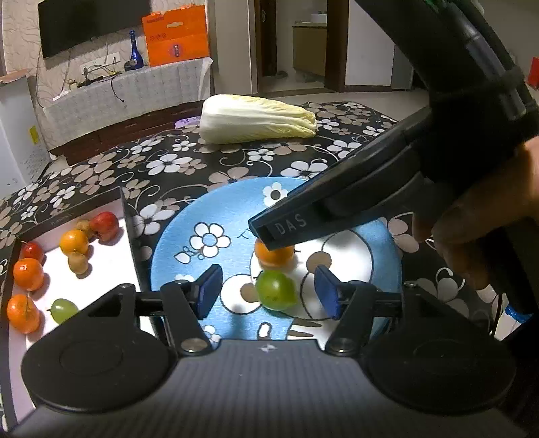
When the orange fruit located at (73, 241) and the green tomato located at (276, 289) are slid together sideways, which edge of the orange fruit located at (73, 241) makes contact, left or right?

right

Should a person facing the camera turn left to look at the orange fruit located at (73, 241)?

no

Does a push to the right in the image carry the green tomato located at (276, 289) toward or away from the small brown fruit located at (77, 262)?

away from

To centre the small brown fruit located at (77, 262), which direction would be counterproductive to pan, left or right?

right

